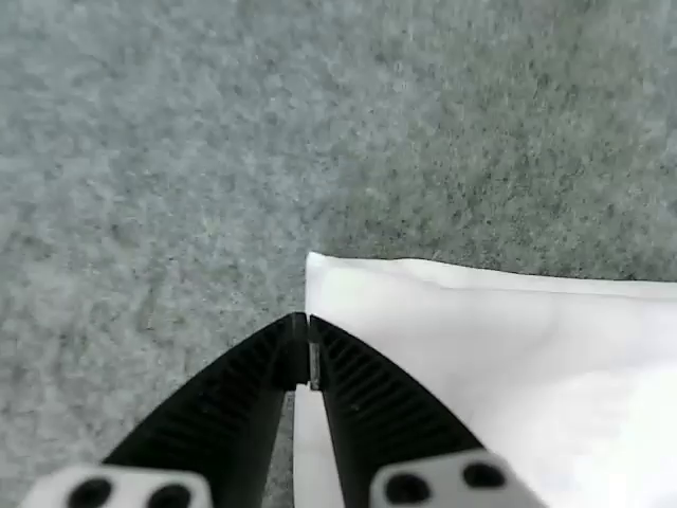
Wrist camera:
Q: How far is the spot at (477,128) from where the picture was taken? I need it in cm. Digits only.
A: 14.3
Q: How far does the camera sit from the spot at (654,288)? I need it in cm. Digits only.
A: 15.9
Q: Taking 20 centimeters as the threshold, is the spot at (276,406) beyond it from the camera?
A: no
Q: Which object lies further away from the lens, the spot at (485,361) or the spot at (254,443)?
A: spot at (485,361)
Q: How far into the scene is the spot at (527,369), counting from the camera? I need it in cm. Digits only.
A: 14.7
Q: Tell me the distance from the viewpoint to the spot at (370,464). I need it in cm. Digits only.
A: 8.0
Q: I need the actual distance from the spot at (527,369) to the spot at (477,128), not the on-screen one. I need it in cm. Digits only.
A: 7.4
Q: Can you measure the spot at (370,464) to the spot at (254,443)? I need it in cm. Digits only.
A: 2.4
